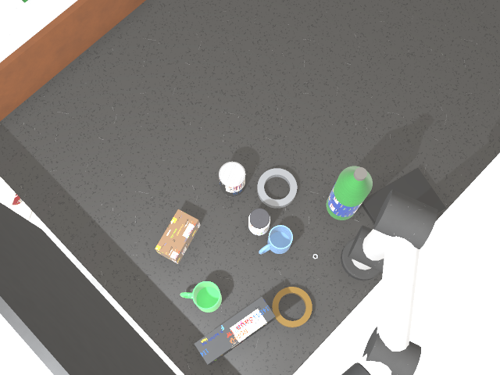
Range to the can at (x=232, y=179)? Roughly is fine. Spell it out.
One hundred sixty-five centimetres
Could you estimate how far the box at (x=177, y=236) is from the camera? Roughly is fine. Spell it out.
One hundred sixty-four centimetres
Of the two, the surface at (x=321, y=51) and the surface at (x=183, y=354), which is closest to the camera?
The surface at (x=183, y=354)
